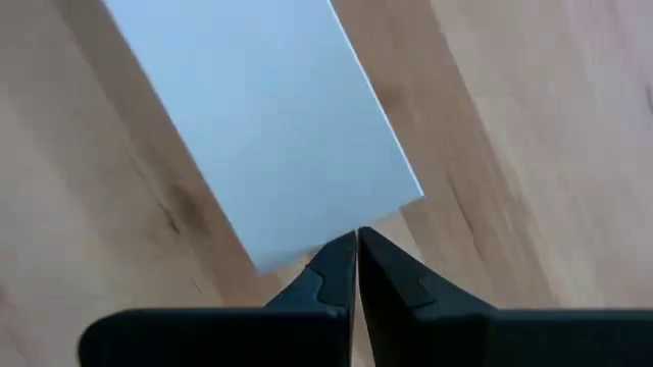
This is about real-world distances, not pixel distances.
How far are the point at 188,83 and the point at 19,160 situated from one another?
0.108 metres

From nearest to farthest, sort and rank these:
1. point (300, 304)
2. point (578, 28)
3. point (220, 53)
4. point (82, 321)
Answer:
1. point (300, 304)
2. point (220, 53)
3. point (578, 28)
4. point (82, 321)

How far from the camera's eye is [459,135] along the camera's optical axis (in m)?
0.135

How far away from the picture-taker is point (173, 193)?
0.141m

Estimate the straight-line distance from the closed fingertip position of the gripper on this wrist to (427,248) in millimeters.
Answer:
47

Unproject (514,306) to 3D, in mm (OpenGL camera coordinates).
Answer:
(83, -54, -145)

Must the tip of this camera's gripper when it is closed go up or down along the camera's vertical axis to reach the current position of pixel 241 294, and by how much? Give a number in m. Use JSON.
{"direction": "down", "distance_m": 0.031}

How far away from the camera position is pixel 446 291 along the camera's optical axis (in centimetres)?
6.3

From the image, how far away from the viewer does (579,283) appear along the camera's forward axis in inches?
5.61

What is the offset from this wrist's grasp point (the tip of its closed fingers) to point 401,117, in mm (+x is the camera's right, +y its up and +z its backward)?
(20, 46, -25)

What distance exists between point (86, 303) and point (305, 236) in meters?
0.123

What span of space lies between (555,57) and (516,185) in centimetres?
5.2

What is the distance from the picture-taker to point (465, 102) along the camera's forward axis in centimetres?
13.3

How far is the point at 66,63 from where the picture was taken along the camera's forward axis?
13.4 cm

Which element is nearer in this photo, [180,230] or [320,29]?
[320,29]

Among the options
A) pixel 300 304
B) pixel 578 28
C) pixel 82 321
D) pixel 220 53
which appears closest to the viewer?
pixel 300 304

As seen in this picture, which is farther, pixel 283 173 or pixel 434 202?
pixel 434 202

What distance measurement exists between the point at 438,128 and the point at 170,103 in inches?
3.89

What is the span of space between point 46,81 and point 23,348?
0.123m

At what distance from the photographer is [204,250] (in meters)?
0.144

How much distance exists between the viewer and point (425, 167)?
0.449 feet

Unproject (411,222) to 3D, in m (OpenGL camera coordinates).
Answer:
(0.036, -0.016, -0.140)

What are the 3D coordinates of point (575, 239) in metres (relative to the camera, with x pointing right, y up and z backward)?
(0.107, -0.023, -0.140)

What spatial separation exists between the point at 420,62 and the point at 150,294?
0.504 feet

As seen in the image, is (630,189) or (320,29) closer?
(320,29)

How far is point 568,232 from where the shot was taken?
13.9 cm

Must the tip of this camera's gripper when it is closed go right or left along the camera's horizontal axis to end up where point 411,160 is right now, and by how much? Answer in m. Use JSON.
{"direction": "right", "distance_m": 0.025}
